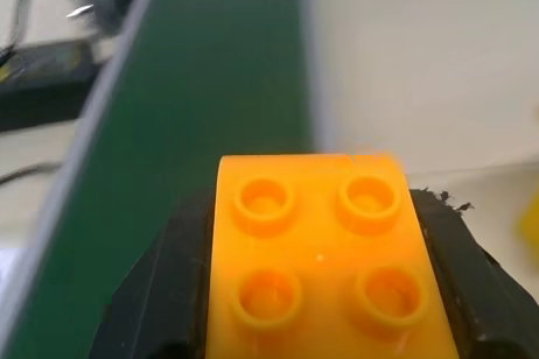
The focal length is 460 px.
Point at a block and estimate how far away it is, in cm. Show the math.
Location: (322, 277)
Endpoints: (209, 294), (439, 294)
Size in pixels = 439 - 209 = 230 px
True size ≈ 3.2 cm
Depth = focal length × true size / size in pixels = 460 × 3.2 / 230 = 6.4 cm
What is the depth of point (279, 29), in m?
0.23
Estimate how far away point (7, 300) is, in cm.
12.6
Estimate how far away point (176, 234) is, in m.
0.07
